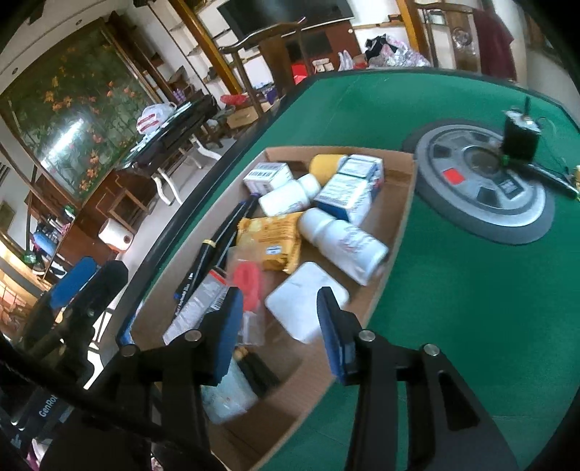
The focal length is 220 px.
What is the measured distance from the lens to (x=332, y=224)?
17.2cm

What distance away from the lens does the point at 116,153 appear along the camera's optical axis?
2053mm

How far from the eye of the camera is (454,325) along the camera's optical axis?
11.9 centimetres

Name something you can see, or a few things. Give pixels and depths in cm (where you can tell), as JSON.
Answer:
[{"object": "yellow snack packet", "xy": [272, 236], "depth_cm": 19.1}, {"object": "black block", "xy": [520, 138]}, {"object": "blue-white medicine box", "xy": [348, 192], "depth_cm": 18.1}, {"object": "yellow tub", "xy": [324, 161], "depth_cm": 21.5}, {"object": "red number candle", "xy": [248, 283], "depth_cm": 16.9}, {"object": "barcoded small box", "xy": [268, 174], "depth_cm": 24.1}]

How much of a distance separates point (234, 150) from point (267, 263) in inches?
11.86

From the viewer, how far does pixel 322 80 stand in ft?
1.700

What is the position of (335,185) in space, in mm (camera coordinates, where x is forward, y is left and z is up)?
(191, -50, 47)

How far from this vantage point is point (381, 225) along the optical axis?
189 millimetres

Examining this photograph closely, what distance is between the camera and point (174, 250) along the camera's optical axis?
0.941 ft

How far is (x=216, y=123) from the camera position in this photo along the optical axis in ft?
7.909

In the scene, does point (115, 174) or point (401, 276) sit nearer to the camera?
point (401, 276)

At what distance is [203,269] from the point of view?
0.219 meters

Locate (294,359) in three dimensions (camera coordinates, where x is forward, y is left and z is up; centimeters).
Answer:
(15.1, -1.2, -9.2)

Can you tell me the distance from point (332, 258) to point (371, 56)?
2040 mm

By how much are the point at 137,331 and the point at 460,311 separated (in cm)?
29.9

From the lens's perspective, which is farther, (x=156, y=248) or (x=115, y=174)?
(x=115, y=174)

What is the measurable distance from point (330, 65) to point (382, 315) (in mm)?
2400

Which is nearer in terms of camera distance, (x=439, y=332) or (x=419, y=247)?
(x=439, y=332)
